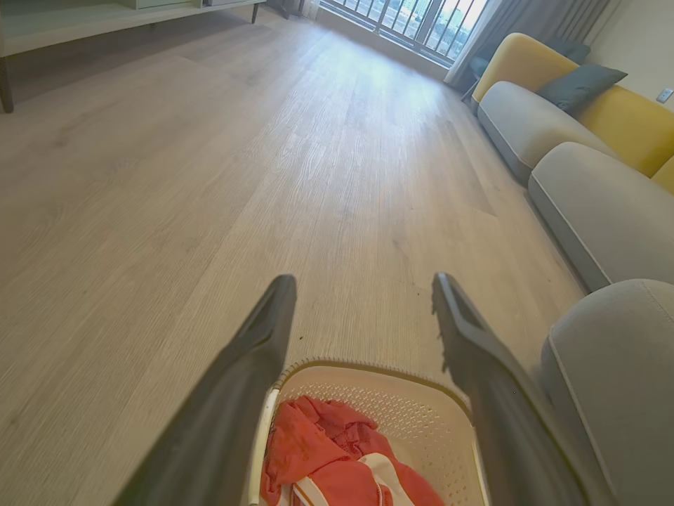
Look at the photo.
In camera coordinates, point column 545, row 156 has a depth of 164.6 centimetres.
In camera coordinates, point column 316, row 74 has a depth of 198.2 centimetres.
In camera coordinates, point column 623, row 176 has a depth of 127.1 centimetres.
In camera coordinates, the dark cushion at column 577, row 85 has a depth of 224.6 centimetres.
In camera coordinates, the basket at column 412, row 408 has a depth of 53.3 centimetres.
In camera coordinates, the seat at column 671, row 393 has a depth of 46.4 centimetres.
